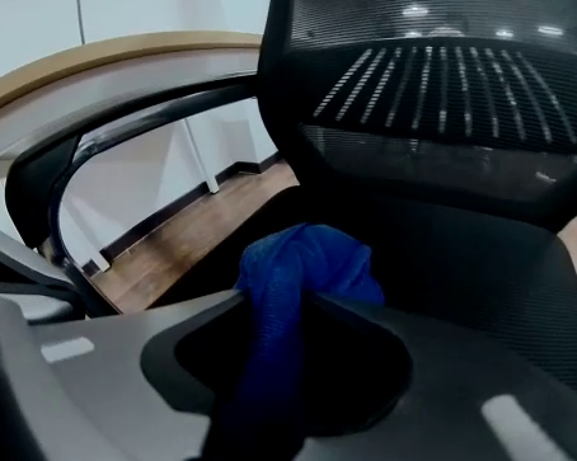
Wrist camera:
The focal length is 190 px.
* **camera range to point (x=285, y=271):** 10.0cm
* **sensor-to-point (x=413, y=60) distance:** 14.3cm
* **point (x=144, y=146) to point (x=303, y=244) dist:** 134.7cm
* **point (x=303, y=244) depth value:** 11.2cm
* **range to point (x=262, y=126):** 139.7cm
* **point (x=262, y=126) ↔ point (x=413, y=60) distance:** 145.8cm
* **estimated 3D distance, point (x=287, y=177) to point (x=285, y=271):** 141.4cm
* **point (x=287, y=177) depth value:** 144.6cm
